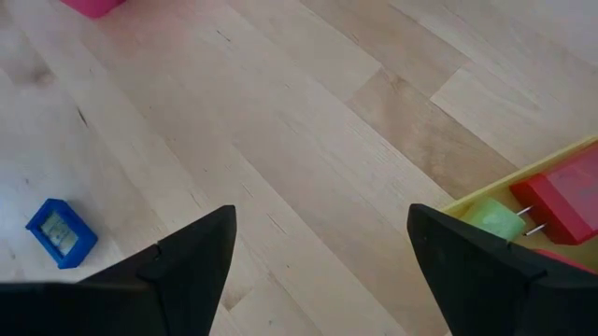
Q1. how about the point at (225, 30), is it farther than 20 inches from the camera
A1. no

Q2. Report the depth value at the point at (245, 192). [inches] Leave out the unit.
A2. 10.2

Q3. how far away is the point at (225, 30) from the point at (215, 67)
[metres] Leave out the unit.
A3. 0.041

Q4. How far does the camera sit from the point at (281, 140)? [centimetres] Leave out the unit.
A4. 26.3

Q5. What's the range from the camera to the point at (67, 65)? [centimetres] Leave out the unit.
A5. 33.8

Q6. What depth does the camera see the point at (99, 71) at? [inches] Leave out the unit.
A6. 12.8

